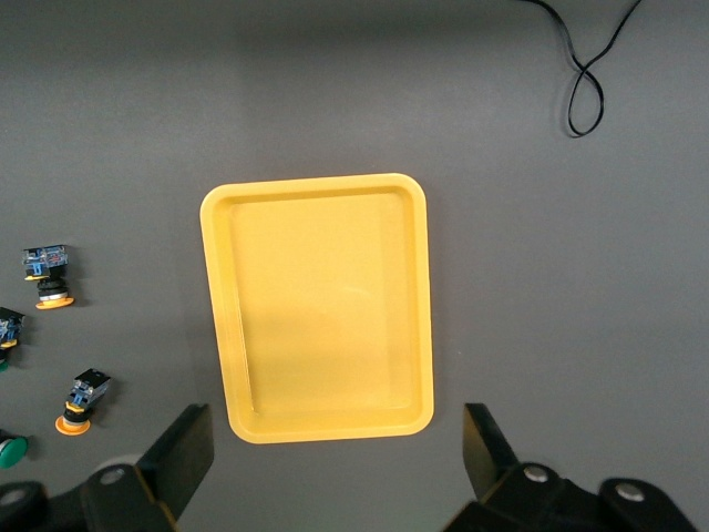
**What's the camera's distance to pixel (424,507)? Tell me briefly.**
Roughly 0.613 m.

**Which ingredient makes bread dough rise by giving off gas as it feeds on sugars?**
Yeast

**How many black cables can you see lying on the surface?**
Just one

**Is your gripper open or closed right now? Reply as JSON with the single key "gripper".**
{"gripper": "open"}

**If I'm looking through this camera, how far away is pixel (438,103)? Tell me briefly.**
Close to 0.507 m.

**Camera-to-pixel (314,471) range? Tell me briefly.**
0.603 m from the camera.

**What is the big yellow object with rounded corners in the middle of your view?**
A shallow tray

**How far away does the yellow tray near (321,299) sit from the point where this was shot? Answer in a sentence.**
The yellow tray near (321,299) sits about 0.551 m away.

